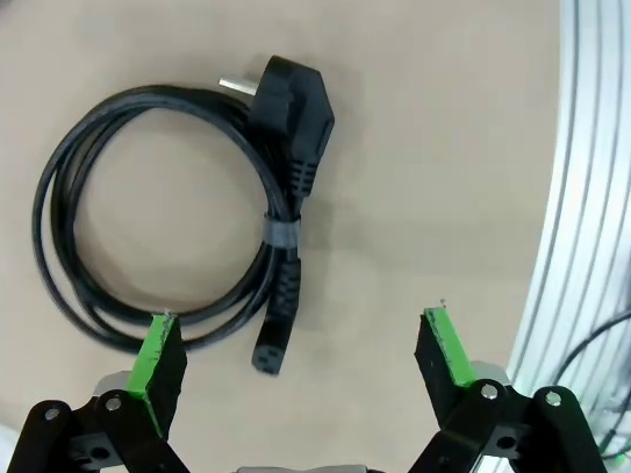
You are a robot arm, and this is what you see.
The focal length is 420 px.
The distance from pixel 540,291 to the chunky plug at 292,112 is 34 cm.
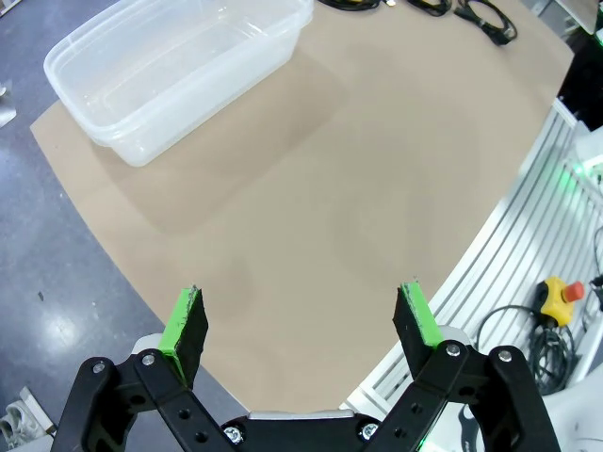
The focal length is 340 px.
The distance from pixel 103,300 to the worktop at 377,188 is 118 cm.
